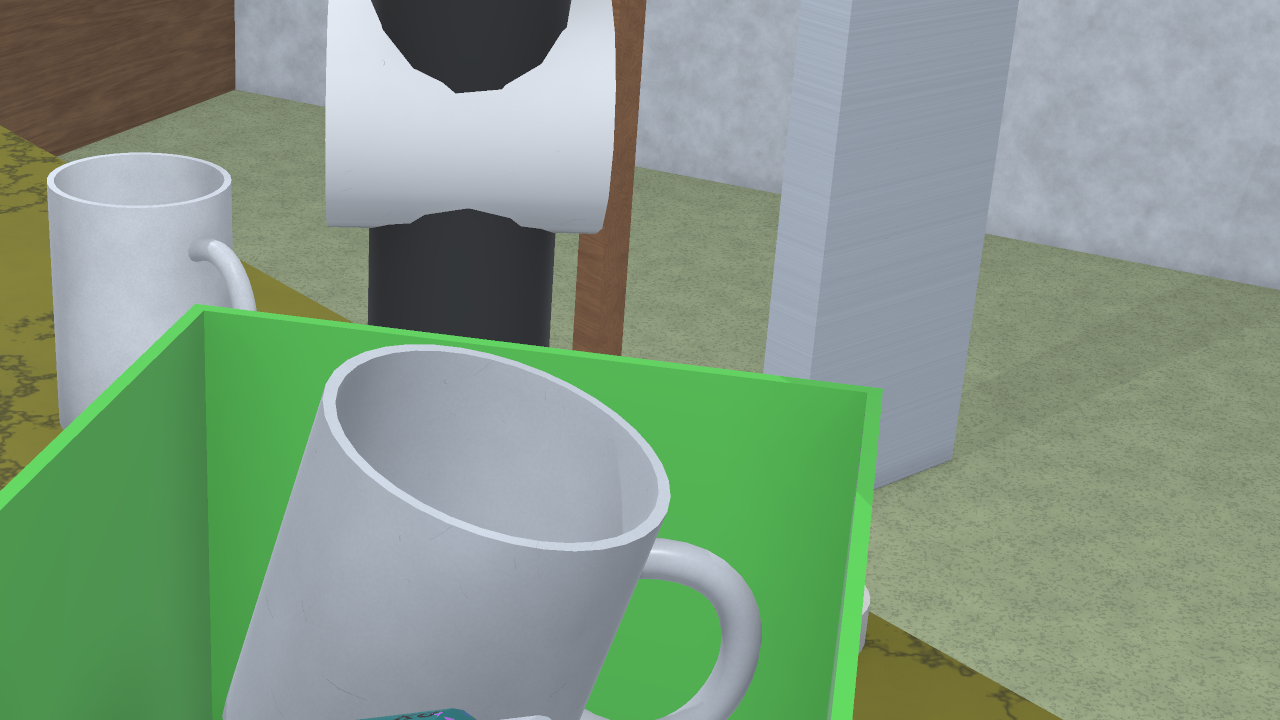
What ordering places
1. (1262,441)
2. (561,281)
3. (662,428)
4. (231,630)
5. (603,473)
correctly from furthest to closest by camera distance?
1. (561,281)
2. (1262,441)
3. (231,630)
4. (662,428)
5. (603,473)

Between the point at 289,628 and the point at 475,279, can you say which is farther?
the point at 475,279

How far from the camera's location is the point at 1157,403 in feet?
10.827

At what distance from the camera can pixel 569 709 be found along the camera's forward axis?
45.8 cm

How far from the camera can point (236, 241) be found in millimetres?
3724

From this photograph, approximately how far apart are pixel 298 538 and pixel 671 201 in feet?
12.197

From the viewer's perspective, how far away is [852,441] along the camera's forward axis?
541 mm

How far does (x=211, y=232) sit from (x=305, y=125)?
3.720 metres

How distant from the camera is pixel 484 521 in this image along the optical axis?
50.7 cm

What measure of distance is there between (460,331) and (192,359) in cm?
16.9

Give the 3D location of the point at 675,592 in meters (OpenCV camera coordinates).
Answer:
(0.010, 0.068, 0.568)

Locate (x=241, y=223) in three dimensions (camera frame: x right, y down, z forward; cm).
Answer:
(-79.0, -27.1, 382.1)

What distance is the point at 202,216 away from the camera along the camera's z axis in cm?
82.2

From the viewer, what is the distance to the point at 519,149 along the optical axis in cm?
67.3

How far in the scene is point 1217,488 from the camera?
300.5 centimetres

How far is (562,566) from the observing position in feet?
1.386

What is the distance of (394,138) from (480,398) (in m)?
0.200

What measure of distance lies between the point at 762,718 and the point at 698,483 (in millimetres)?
80

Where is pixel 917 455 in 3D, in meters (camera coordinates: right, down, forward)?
(0.426, 0.147, 2.958)

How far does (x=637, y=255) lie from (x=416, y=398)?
332.9 centimetres

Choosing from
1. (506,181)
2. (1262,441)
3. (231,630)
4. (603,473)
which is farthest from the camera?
(1262,441)

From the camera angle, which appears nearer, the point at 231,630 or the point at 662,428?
the point at 662,428

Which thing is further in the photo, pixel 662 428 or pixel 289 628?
pixel 662 428
